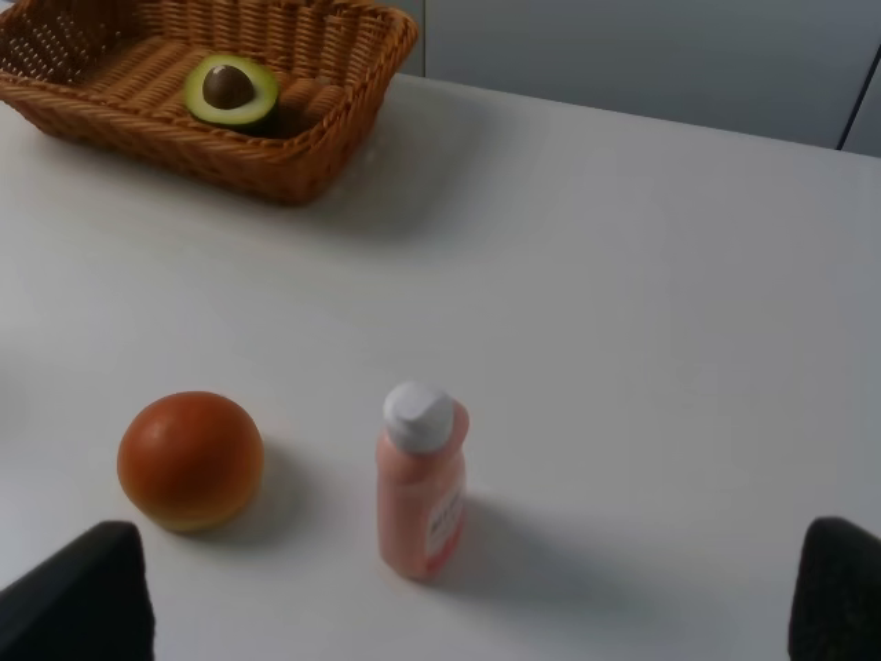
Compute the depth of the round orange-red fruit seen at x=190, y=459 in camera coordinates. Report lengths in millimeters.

372 millimeters

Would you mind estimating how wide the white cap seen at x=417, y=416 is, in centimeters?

2.6 centimeters

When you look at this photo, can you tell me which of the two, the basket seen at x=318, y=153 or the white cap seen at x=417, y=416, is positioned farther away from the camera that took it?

The basket

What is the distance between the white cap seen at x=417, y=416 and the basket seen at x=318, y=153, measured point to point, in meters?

0.265 meters

